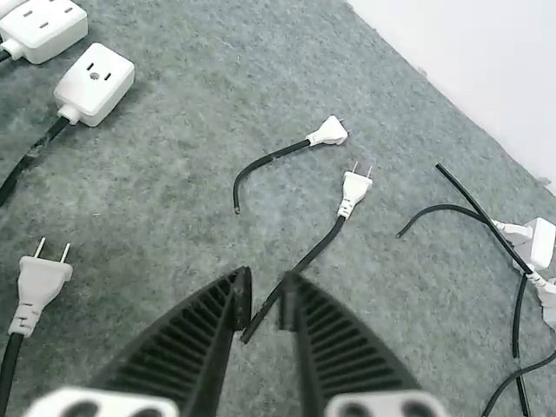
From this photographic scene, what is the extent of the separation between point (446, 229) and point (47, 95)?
0.331 meters

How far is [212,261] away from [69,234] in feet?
0.267

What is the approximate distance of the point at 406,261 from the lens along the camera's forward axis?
321 mm

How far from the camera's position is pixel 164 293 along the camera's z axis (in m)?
0.228

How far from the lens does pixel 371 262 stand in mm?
304

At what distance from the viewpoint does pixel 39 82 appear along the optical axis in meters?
0.252

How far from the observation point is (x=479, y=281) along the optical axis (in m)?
0.347

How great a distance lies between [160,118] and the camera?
27.7 centimetres

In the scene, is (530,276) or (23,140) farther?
(530,276)

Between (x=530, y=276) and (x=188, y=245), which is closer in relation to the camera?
(x=188, y=245)

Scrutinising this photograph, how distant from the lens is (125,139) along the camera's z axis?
0.259 metres

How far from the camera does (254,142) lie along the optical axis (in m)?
0.303

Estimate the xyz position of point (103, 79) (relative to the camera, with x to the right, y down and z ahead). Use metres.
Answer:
(-0.116, -0.082, 0.250)

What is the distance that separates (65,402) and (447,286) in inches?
12.36

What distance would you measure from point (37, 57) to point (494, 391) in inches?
15.75

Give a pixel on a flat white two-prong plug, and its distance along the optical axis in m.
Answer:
(355, 188), 0.317 m

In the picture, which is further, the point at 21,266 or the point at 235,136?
the point at 235,136

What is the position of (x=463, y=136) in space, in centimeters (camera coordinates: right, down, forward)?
(19.6, -8.0, 43.4)
